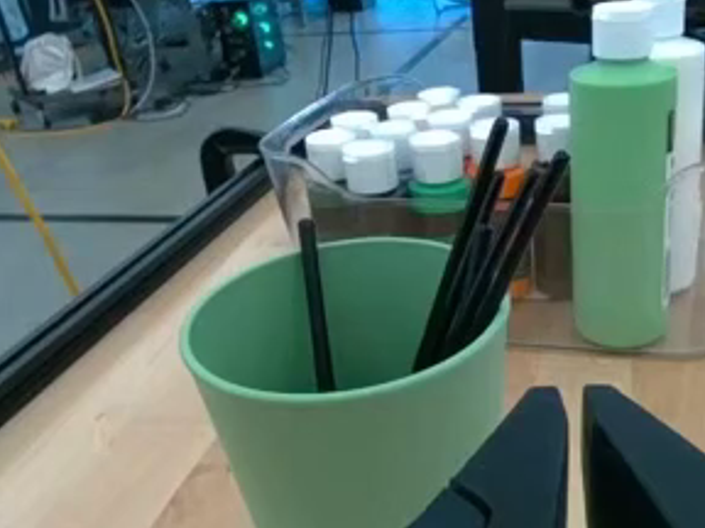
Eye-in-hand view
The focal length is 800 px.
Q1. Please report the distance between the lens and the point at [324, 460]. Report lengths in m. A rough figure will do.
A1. 0.19 m

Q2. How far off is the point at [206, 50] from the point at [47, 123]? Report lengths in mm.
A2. 927 mm

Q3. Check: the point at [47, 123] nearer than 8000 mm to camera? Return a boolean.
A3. True

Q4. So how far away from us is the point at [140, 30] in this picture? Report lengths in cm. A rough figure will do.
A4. 457 cm

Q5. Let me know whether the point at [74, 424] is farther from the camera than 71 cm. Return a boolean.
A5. False

